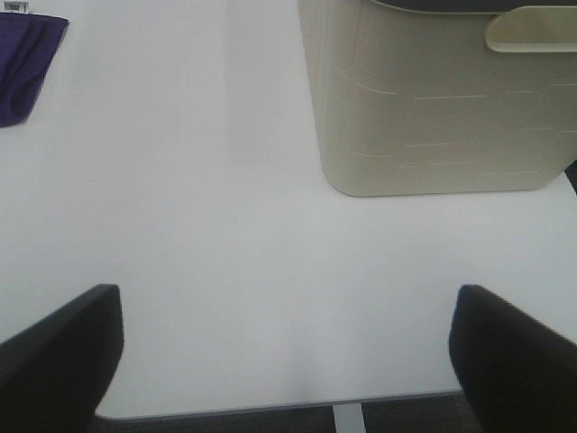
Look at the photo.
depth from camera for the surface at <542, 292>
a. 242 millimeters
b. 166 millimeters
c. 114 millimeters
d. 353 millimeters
d

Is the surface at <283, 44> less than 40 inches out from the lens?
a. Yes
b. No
a

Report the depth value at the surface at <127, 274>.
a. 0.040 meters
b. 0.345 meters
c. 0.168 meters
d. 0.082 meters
b

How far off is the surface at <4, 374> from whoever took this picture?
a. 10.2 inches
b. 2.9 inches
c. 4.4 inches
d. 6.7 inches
b

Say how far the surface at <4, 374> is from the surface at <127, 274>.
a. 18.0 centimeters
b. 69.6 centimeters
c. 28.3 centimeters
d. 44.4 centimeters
c

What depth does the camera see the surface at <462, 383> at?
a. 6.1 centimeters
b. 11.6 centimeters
b

